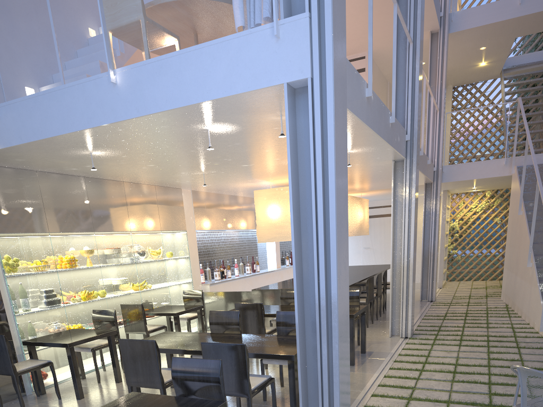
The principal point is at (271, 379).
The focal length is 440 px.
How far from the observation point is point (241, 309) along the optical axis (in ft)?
8.75

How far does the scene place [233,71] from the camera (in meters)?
1.41

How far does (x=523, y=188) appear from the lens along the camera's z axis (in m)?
3.76

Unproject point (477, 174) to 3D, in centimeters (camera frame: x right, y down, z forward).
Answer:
(211, -209, 447)

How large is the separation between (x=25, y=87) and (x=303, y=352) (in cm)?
223

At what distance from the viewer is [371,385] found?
231cm

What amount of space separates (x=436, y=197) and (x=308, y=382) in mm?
3765

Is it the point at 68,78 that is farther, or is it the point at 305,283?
the point at 68,78

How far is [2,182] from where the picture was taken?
2308 millimetres

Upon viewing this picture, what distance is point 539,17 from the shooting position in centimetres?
401

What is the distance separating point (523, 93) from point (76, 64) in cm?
513

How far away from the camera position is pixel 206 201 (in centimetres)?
401

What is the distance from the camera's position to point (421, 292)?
4.89m

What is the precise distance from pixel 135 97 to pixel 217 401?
1174 millimetres

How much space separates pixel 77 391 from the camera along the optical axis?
2381mm

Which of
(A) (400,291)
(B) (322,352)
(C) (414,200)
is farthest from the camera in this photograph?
(A) (400,291)

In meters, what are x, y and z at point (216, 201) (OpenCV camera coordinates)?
(-0.53, -1.69, 4.15)

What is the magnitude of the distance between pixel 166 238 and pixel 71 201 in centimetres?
92

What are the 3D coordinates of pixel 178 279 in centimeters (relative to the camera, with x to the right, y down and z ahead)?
(-79, -84, 371)

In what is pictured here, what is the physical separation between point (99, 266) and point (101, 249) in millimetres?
116

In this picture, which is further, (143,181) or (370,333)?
(370,333)

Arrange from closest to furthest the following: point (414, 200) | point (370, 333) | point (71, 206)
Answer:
point (71, 206) → point (414, 200) → point (370, 333)

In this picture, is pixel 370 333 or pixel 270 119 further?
pixel 370 333
